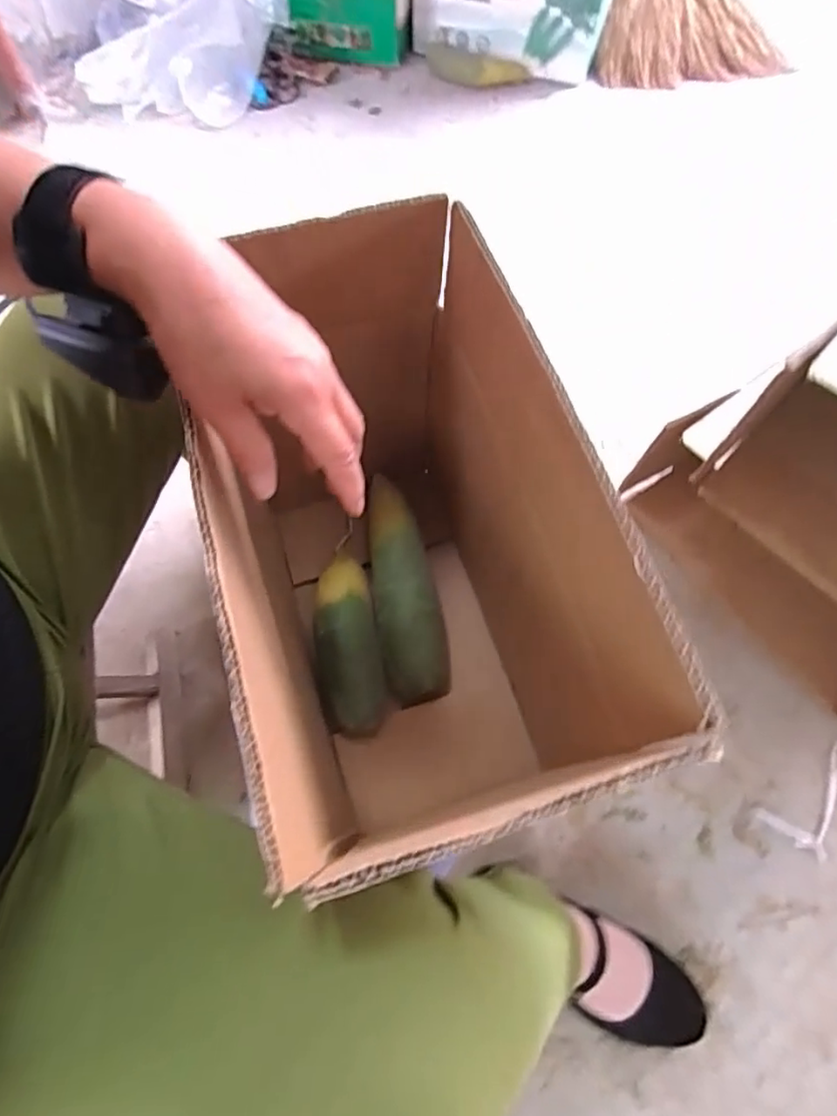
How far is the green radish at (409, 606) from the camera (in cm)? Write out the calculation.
Endpoints: (381, 475), (424, 704)
True size ≈ 22.5 cm
Size in pixels = √((424 − 381)² + (704 − 475)²) = 233 px
Focal length ≈ 600 px
Distance = focal length × true size / size in pixels = 600 × 22.5 / 233 = 57.9 cm
